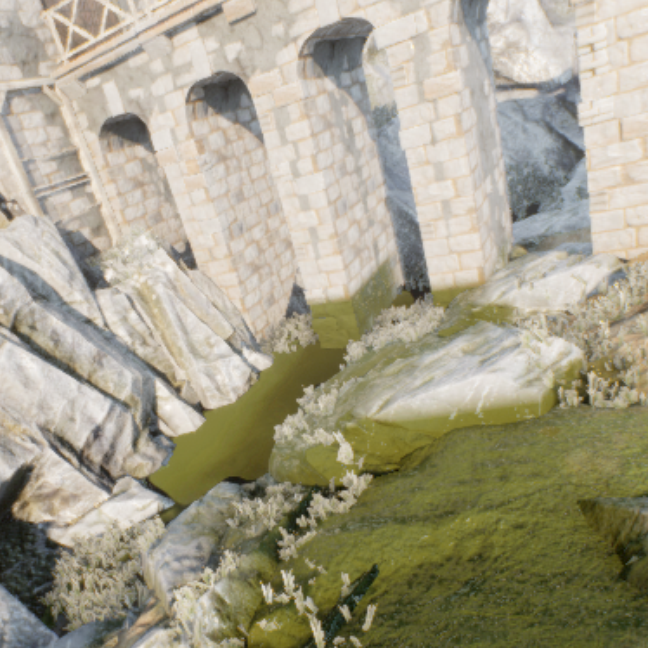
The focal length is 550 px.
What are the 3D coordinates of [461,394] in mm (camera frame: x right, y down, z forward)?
(1843, 1007, 7994)

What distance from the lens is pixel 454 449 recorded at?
7397mm

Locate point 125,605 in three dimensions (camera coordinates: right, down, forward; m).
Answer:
(-3.04, 4.33, 7.86)

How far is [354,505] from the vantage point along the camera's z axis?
7.46 m

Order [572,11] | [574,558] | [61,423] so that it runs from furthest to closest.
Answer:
[572,11] → [61,423] → [574,558]

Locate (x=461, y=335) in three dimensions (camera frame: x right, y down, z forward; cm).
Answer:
(243, 26, 1064)

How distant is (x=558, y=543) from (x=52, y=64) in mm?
15288

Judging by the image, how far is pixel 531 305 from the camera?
10.8 metres

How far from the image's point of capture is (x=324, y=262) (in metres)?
13.3

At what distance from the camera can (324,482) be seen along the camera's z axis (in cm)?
824

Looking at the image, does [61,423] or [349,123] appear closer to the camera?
[61,423]

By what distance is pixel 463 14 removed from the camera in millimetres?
11573

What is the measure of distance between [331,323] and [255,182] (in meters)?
4.80

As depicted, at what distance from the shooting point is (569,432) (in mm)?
7132

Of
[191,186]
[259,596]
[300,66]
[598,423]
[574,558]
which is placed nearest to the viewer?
[574,558]

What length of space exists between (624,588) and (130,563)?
679 centimetres

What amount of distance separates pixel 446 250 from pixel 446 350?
139 inches

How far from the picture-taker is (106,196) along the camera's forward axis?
14955 mm

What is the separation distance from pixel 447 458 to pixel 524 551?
162 cm

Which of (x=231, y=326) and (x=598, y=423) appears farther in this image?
(x=231, y=326)

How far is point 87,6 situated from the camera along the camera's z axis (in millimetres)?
15493

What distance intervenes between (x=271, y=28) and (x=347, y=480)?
359 inches

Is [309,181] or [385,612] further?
[309,181]
